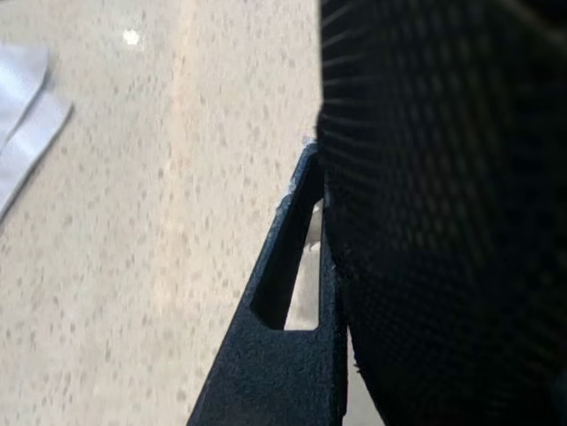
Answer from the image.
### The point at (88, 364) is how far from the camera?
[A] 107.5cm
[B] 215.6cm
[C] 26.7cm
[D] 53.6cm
C

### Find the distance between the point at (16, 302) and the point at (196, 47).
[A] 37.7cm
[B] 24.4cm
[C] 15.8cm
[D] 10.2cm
C

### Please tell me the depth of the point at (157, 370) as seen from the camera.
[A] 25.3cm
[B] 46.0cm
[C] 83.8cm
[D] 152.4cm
A

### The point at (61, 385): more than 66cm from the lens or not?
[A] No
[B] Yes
A

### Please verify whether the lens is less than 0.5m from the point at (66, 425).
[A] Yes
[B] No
A

